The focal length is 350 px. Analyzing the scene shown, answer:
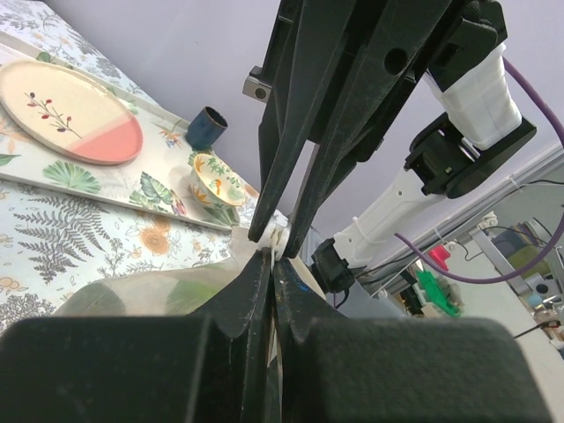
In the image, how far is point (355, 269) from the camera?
603mm

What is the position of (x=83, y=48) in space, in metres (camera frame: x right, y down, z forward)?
(-0.390, -0.337, 0.695)

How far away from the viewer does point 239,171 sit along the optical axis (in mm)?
881

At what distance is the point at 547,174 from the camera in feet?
2.500

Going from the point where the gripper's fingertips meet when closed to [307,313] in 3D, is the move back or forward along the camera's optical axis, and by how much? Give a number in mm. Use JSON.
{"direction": "back", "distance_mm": 70}

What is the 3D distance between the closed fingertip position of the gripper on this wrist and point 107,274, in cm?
33.2

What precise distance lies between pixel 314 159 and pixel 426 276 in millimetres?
2744

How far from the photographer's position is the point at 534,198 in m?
2.692

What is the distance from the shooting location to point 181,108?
82.2 cm

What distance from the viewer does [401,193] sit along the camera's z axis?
506 millimetres

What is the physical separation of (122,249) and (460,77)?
16.53 inches

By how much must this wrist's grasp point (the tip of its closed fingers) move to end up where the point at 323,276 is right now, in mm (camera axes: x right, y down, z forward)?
(89, 93, 475)

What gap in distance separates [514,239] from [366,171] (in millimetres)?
2689

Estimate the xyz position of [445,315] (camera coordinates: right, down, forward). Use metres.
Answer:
(1.252, 0.744, 2.520)

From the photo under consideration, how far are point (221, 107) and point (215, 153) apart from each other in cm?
11.4

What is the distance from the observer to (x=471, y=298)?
269.3 centimetres

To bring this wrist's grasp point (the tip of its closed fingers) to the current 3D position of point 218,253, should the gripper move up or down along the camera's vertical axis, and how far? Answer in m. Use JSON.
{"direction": "down", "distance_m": 0.048}

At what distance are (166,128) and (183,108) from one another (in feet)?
0.381

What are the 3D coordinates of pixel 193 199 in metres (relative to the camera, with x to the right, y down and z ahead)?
(-0.148, -0.027, 0.626)

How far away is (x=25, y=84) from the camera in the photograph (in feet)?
1.612

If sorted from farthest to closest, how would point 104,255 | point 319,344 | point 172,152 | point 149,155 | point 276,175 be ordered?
1. point 172,152
2. point 149,155
3. point 104,255
4. point 276,175
5. point 319,344

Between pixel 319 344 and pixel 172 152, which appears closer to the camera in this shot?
pixel 319 344

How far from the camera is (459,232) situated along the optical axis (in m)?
0.867

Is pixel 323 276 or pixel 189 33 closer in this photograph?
pixel 323 276

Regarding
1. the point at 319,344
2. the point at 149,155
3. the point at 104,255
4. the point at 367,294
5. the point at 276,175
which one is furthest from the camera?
the point at 367,294

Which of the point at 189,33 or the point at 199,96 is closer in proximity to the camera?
the point at 189,33

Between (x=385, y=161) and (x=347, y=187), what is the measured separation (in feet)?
0.368
